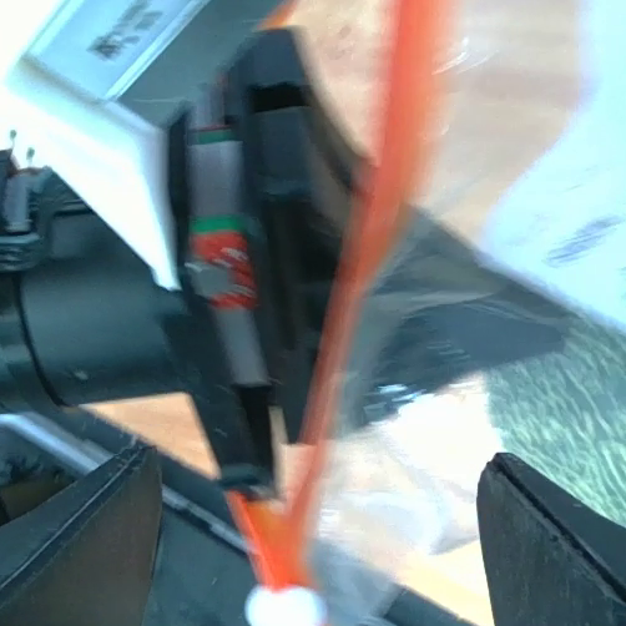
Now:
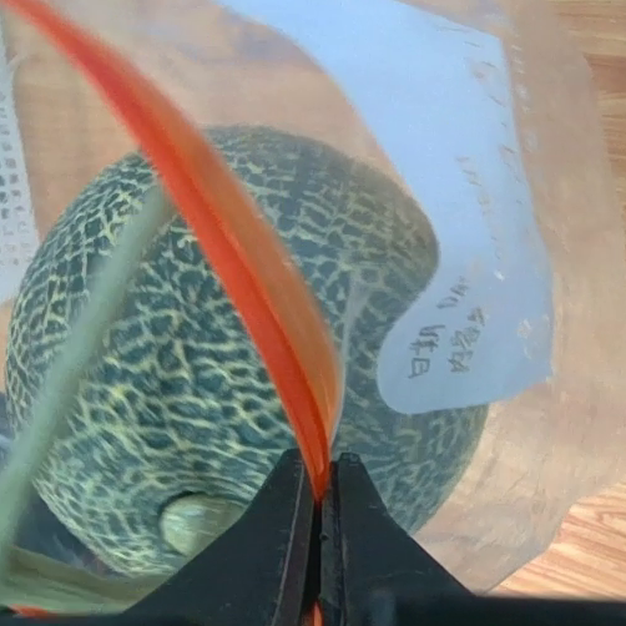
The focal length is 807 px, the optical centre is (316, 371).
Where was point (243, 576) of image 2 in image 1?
on the gripper
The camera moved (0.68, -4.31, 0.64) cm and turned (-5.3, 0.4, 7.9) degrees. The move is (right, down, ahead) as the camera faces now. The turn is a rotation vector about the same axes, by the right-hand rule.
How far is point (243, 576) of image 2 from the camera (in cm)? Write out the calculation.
Match in image 1: it moves with the camera, so can't triangulate
Estimated depth ≈ 8.7 cm
